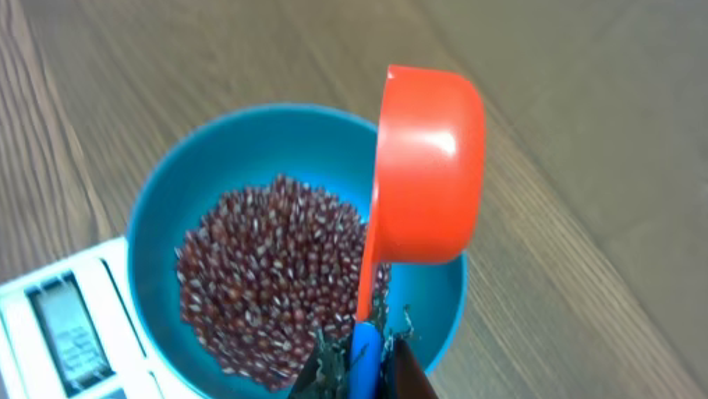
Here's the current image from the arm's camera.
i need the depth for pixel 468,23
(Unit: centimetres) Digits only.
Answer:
47.0
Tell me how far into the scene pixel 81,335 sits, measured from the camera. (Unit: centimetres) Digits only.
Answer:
25.6
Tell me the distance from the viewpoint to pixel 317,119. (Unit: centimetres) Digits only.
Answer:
26.8
